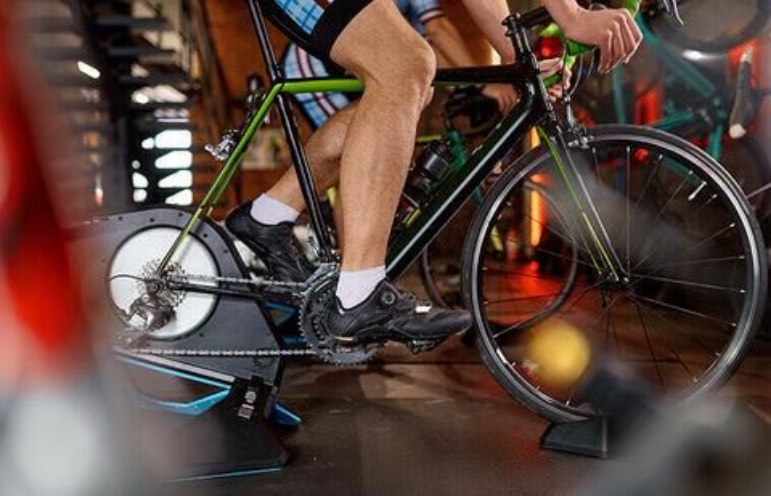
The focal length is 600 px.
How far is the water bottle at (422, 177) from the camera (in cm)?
171.6
